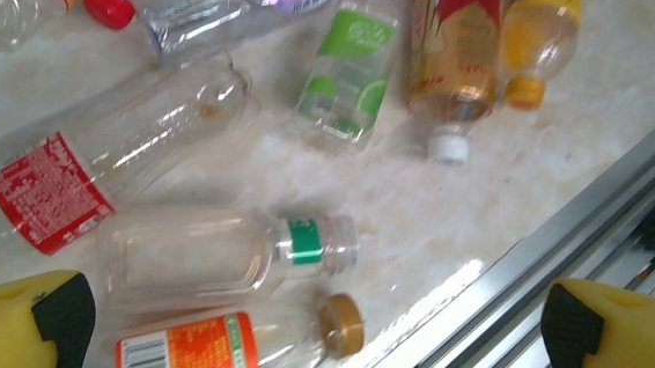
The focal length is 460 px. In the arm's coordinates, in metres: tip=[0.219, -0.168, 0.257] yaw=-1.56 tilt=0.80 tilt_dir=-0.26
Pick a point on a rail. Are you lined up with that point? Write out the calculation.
Rail: pixel (553, 256)
Going straight down, the gripper lands at: (228, 281)
Gap right in the picture: about 0.277 m
Gap up in the picture: about 0.019 m
Picture right, in the arm's axes = (cos(yaw), sin(yaw)) = (cos(-1.56), sin(-1.56)) = (0.011, -1.000)
Picture up, in the arm's axes = (-sin(yaw), cos(yaw)) = (1.000, 0.011)
Move = gap right * picture right + gap up * picture up = 0.277 * (0.011, -1.000) + 0.019 * (1.000, 0.011) = (0.022, -0.277) m
Target = tip + move = (0.219, -0.168) + (0.022, -0.277) = (0.241, -0.445) m
Distance to move = sqrt(0.022^2 + (-0.277)^2) = 0.278 m
Lined up (within 0.02 m)? 0.278 >= 0.02, so no
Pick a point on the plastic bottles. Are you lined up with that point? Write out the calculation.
Plastic bottles: pixel (345, 71)
Going straight down, the gripper lands at: (228, 281)
Gap right in the picture: about 0.070 m
Gap up in the picture: about 0.140 m
Picture right, in the arm's axes = (cos(yaw), sin(yaw)) = (cos(-1.56), sin(-1.56)) = (0.011, -1.000)
Picture up, in the arm's axes = (-sin(yaw), cos(yaw)) = (1.000, 0.011)
Move = gap right * picture right + gap up * picture up = 0.070 * (0.011, -1.000) + 0.140 * (1.000, 0.011) = (0.141, -0.068) m
Target = tip + move = (0.219, -0.168) + (0.141, -0.068) = (0.360, -0.236) m
Distance to move = sqrt(0.141^2 + (-0.068)^2) = 0.157 m
Lined up (within 0.02 m)? 0.157 >= 0.02, so no
